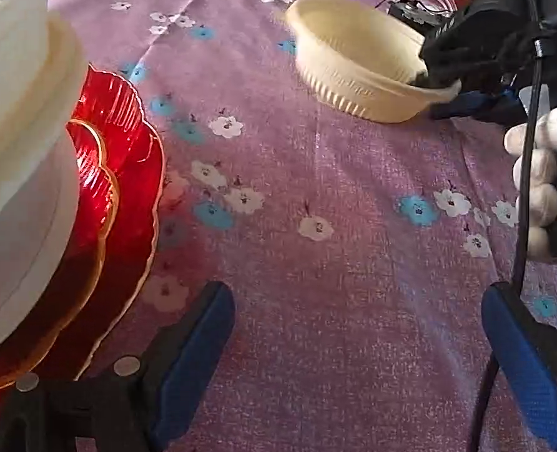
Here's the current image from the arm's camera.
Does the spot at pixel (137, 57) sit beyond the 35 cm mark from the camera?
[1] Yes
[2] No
2
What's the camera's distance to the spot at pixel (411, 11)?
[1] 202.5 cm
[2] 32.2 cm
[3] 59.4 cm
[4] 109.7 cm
2
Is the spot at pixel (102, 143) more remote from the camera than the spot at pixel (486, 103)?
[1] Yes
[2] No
2
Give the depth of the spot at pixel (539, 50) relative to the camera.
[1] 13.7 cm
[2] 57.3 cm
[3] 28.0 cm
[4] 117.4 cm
1
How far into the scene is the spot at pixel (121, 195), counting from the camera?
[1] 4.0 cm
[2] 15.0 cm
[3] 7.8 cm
2
